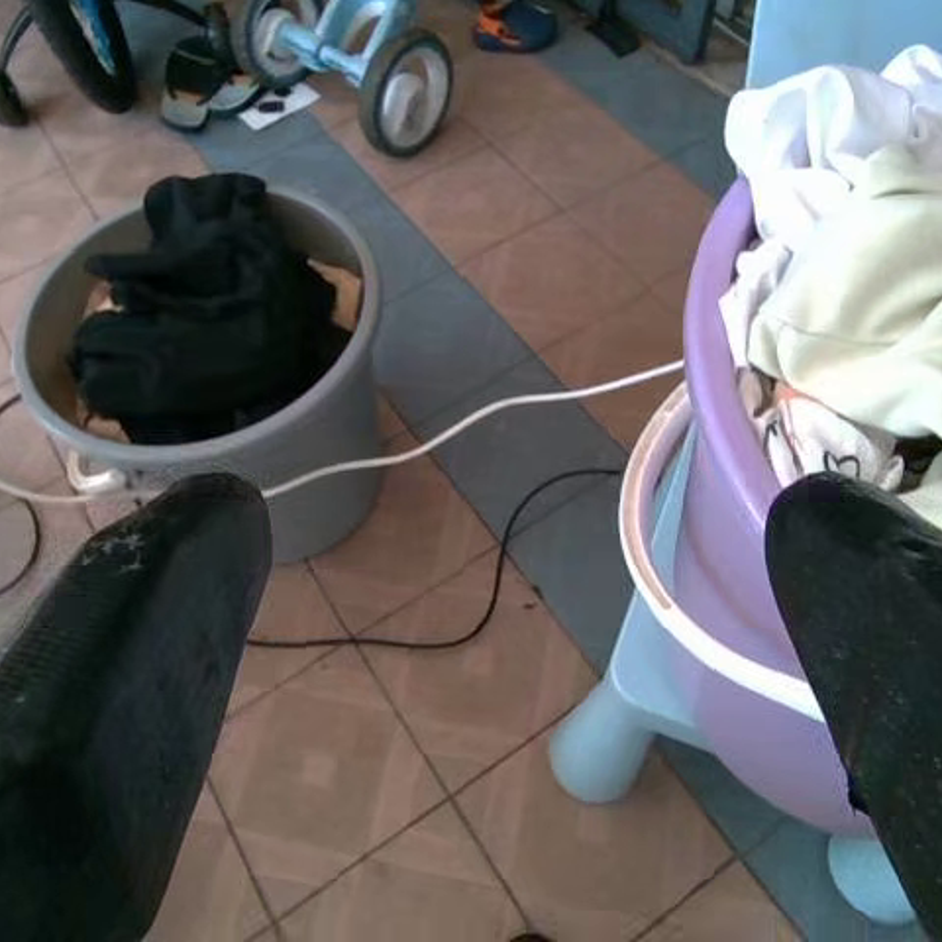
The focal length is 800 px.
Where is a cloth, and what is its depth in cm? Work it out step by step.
Pixel: (220, 332)
Opposite edges: (79, 389), (289, 248)
Apparent size = sqrt((289 - 79)^2 + (389 - 248)^2) = 253 px
Actual size ≈ 20.9 cm
Depth = focal length * actual size / apparent size = 800 * 20.9 / 253 = 66.1 cm
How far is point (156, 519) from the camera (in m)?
0.077
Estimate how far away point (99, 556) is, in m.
0.070
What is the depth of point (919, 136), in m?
0.318
